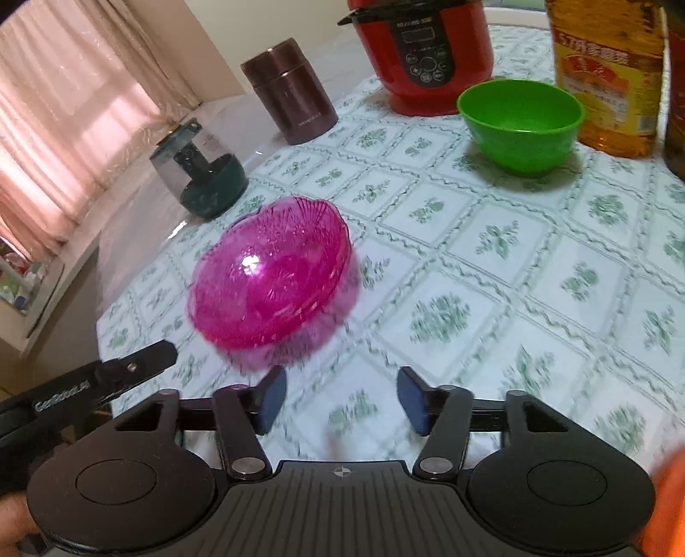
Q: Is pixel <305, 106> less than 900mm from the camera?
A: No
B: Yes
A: B
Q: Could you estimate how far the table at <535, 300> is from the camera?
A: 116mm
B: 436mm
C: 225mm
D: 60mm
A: C
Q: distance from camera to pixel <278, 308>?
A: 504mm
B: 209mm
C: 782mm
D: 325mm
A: D
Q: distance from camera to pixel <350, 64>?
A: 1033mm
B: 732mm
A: B
